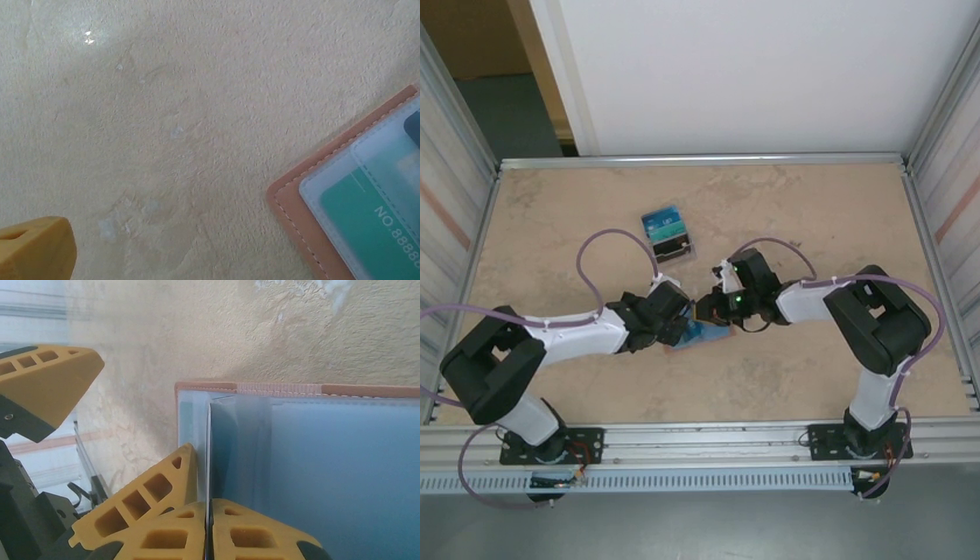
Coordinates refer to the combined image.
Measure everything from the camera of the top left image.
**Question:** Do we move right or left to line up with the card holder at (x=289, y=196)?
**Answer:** right

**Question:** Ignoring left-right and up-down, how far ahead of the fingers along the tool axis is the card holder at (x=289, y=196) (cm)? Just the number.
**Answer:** 1.8

